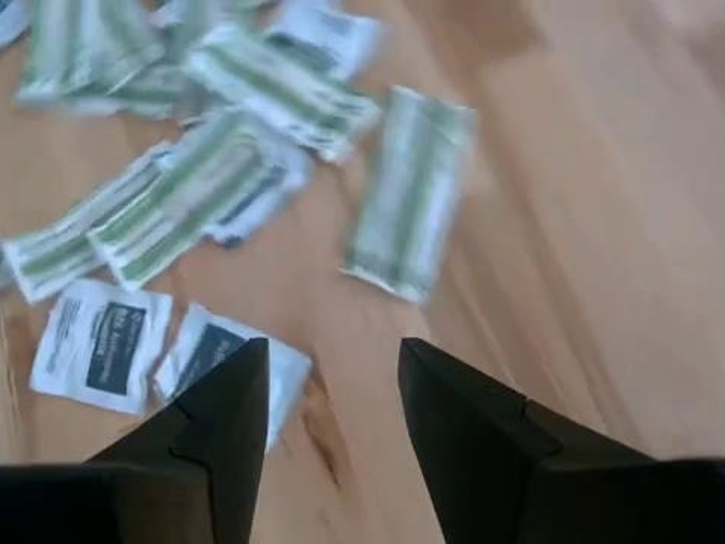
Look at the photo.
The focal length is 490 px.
Scanning this photo from bottom to top, which do you reach first, the green-striped packet near (394, 251) or the white-and-green strip packet near (219, 160)? -> the green-striped packet
For the white-and-green strip packet near (219, 160) to have a larger x coordinate than the green-striped packet near (394, 251), which way must the x-axis increase across the image: right or left? -> left
As a shutter curtain closes across the frame starting from the left, which is hidden last, the white-and-green strip packet near (219, 160) or the green-striped packet near (394, 251)? -> the green-striped packet
